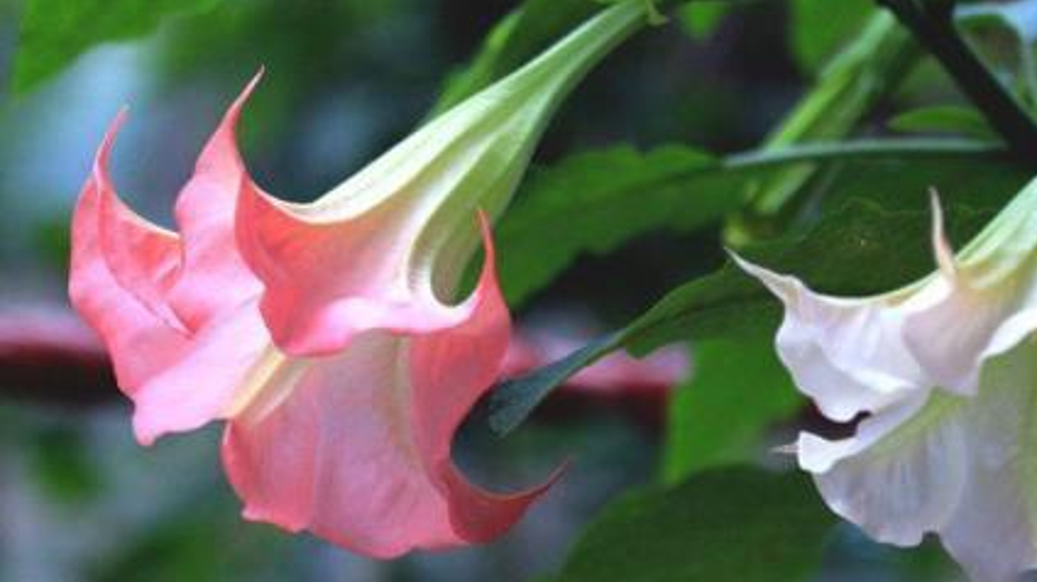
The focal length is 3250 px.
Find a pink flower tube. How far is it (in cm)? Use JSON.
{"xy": [331, 314], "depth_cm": 94.2}
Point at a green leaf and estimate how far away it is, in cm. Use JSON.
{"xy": [744, 299], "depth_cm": 103.1}
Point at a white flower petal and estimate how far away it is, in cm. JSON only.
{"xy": [849, 343], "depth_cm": 91.1}
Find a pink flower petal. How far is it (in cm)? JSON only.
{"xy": [377, 438], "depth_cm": 97.4}
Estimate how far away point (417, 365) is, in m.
0.953
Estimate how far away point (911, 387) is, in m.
0.906
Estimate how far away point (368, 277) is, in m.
0.979
